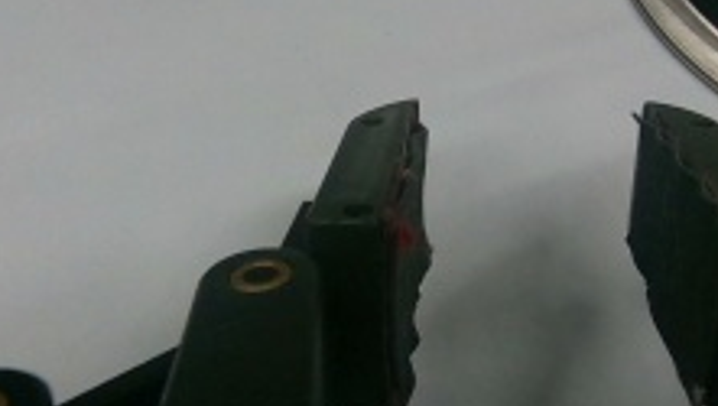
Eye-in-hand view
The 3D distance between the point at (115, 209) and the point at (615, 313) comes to 3.5 in.
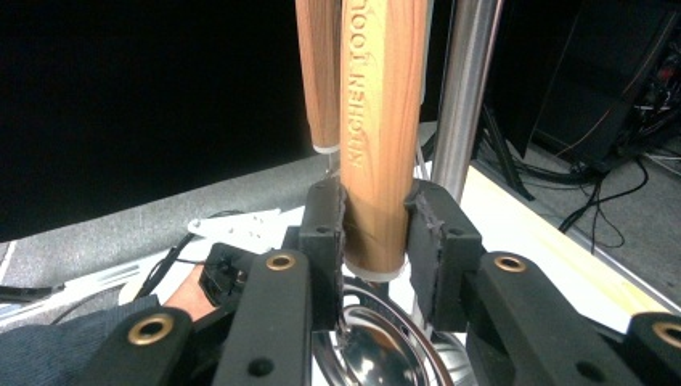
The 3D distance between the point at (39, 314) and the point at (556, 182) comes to 77.5 in.
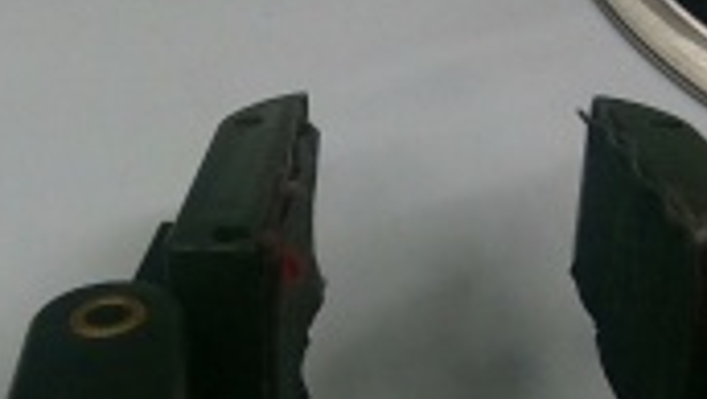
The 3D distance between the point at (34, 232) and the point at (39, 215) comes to 0.1 in.
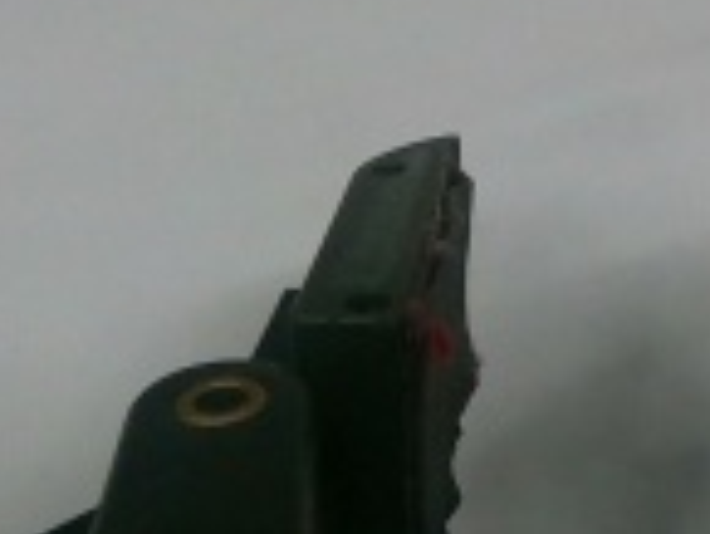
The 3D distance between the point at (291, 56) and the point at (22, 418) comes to 2.3 in.
